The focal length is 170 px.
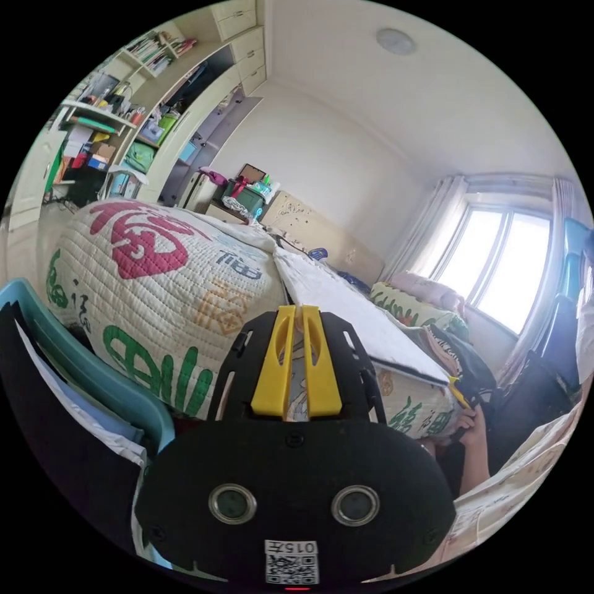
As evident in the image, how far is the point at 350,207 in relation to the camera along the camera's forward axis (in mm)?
2501

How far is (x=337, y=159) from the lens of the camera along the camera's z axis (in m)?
2.193

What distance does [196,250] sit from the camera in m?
0.228

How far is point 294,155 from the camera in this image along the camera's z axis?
213.1 centimetres

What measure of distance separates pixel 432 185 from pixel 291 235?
2906 mm

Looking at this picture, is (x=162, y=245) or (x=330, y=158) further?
(x=330, y=158)

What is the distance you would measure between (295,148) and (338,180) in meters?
0.860

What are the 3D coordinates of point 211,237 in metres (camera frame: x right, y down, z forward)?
(-0.189, -0.137, 0.328)

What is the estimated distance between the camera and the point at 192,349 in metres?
0.172

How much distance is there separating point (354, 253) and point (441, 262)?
139.4 centimetres

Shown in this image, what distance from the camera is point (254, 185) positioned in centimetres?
197.3

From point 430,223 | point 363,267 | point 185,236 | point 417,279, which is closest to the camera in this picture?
point 185,236

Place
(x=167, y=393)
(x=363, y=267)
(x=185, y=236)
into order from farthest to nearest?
(x=363, y=267)
(x=185, y=236)
(x=167, y=393)

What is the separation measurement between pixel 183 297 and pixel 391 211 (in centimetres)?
332.0

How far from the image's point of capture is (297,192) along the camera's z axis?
2.354 m

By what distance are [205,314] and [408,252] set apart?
9.235 feet

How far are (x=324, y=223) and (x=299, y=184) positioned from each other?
742 mm

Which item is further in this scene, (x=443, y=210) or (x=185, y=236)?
(x=443, y=210)

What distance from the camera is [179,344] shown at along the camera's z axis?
16.5 centimetres

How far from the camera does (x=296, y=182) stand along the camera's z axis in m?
2.296

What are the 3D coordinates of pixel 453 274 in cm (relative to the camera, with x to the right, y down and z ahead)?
(211.6, -37.2, 181.5)

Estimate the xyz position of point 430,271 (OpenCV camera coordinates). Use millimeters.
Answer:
(1886, -436, 2082)

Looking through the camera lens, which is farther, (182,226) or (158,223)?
(182,226)
